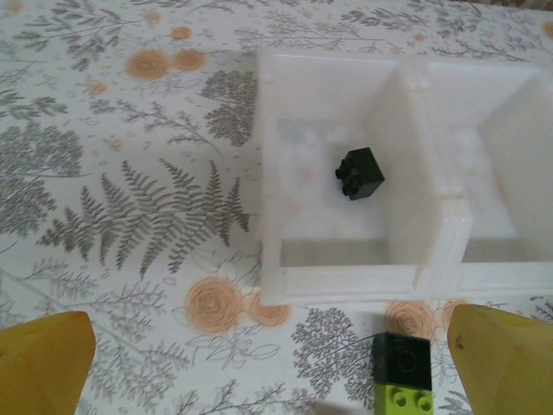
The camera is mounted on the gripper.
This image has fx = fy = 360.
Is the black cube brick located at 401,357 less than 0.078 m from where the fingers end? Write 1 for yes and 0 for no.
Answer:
0
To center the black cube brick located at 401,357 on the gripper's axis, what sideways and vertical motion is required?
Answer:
right by 0.089 m; down by 0.127 m
